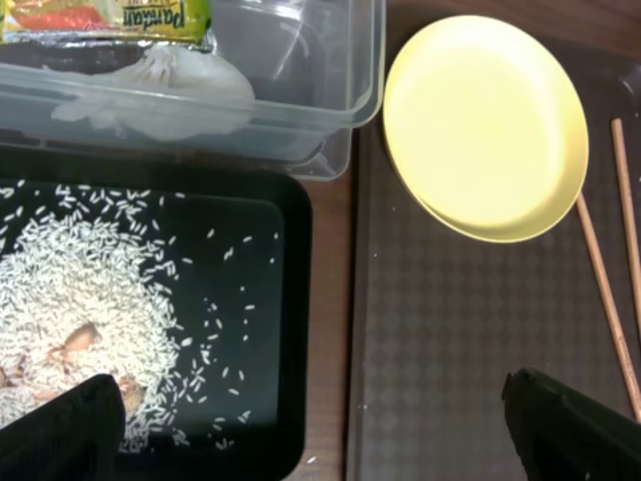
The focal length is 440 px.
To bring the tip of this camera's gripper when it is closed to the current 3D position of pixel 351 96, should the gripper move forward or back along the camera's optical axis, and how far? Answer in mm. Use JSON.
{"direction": "forward", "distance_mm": 139}

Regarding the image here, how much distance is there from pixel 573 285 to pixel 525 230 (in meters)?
0.071

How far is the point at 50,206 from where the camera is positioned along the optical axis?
269mm

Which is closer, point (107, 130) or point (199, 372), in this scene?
point (107, 130)

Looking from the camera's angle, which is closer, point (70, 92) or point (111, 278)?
point (70, 92)

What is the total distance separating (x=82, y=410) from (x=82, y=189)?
0.764 feet

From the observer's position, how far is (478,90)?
0.366 metres

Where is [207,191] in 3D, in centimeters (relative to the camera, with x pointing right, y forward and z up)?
(-7.7, 29.5, 3.3)

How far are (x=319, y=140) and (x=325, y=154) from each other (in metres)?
0.044

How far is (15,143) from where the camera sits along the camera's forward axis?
0.856 feet

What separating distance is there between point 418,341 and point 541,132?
0.211 metres

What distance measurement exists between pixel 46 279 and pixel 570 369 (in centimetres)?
39.5

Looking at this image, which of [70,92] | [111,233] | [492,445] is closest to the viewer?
[70,92]

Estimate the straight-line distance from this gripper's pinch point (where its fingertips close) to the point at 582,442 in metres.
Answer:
0.052

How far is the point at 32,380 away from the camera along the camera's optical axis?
10.00 inches

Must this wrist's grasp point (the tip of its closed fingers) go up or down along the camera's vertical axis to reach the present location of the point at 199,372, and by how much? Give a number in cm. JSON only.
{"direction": "down", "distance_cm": 5.2}

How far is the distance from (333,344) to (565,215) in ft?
0.762

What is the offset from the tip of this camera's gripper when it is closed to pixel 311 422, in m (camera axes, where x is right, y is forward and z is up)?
(-0.003, 0.201, -0.091)

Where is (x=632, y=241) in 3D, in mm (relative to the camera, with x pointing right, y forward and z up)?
(277, 389, -1)

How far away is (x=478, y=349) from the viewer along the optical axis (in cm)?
33.7

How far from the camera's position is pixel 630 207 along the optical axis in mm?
394

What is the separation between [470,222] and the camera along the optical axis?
347mm

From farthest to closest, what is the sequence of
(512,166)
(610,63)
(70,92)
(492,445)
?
(610,63)
(512,166)
(492,445)
(70,92)

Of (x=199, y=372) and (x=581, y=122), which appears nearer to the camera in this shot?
(x=199, y=372)

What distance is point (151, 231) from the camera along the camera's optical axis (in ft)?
0.933

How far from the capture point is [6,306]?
0.838 feet

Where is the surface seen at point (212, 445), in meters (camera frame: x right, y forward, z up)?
(-0.070, 0.277, -0.133)
